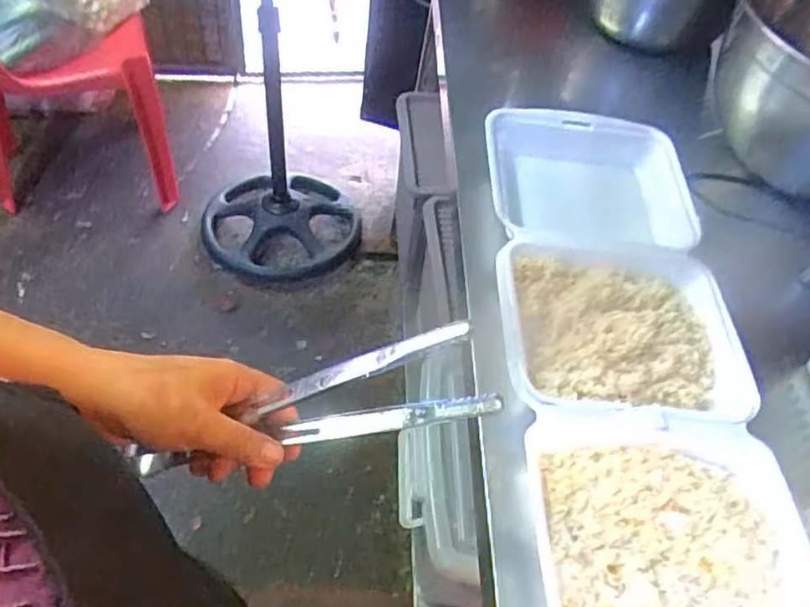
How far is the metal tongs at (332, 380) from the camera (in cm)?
41.2
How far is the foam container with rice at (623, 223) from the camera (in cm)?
59.7
